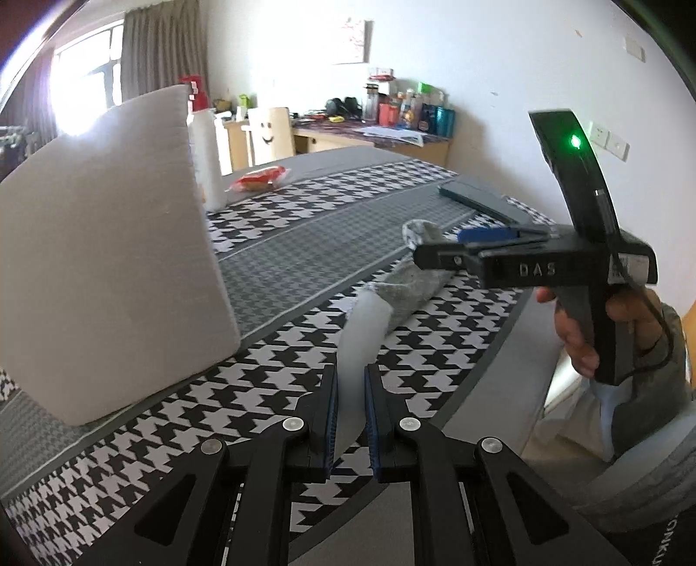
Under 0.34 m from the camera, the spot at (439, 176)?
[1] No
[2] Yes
[1] No
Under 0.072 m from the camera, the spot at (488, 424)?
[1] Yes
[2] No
[2] No
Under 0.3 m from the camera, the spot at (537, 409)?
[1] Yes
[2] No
[1] Yes
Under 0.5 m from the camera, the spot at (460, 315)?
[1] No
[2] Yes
[2] Yes
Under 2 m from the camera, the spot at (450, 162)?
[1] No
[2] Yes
[2] Yes
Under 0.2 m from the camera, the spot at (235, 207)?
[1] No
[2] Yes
[1] No
